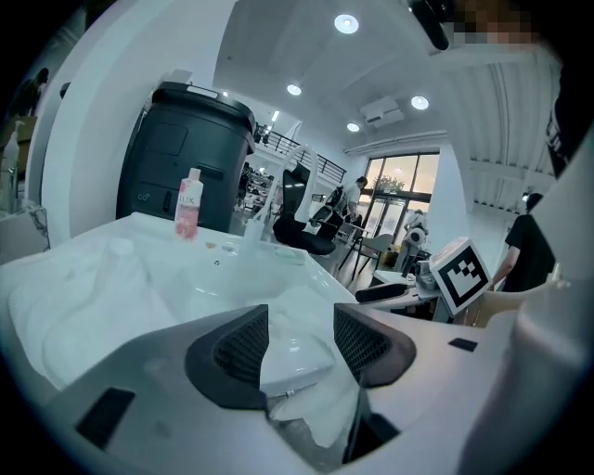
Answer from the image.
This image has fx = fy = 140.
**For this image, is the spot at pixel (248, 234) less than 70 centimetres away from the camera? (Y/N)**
Y

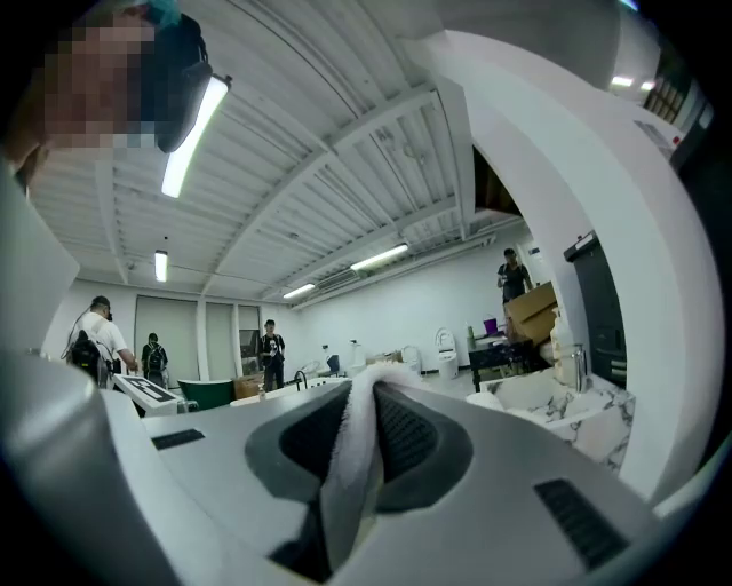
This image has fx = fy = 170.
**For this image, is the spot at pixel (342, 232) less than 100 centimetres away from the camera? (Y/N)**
N

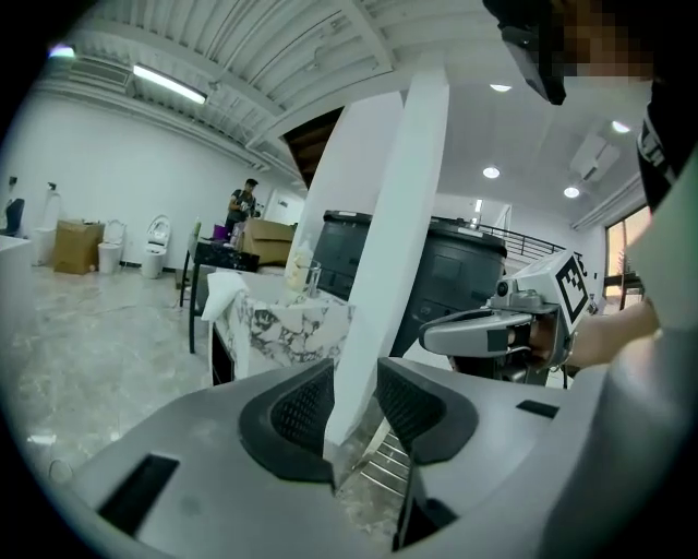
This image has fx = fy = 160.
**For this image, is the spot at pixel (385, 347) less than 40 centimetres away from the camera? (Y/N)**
N

